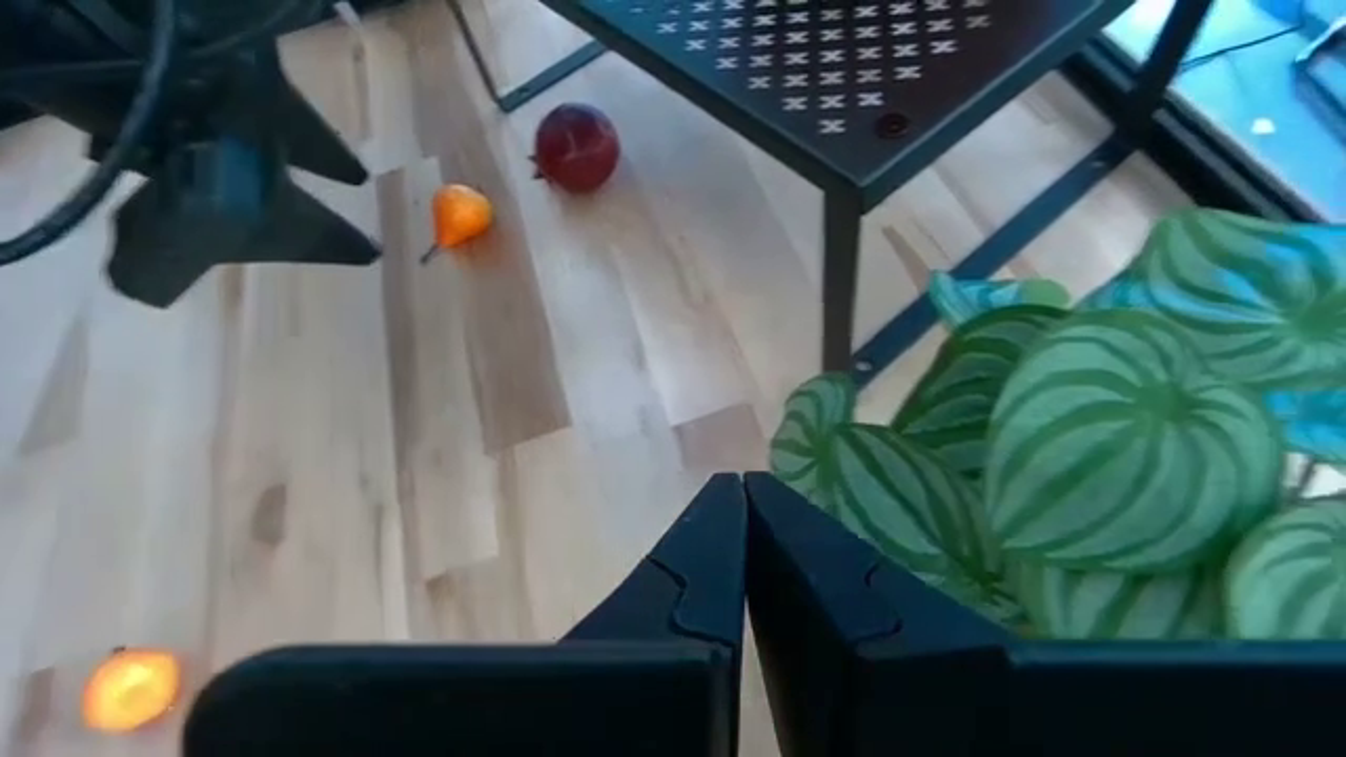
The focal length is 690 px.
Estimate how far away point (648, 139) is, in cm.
42.0
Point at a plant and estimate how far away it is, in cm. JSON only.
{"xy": [1063, 484], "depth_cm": 15.2}
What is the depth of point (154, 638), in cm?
30.4
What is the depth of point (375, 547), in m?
0.31
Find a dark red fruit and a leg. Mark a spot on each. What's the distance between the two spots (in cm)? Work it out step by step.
Dark red fruit: pixel (577, 146), depth: about 37.6 cm
Leg: pixel (844, 211), depth: about 20.3 cm
Offset in the image plane: about 13.3 cm
Depth offset = 37.6 - 20.3 = 17.3 cm
Total distance = sqrt(offset in the image plane^2 + depth offset^2) = sqrt(13.3^2 + 17.3^2) = 21.8 cm
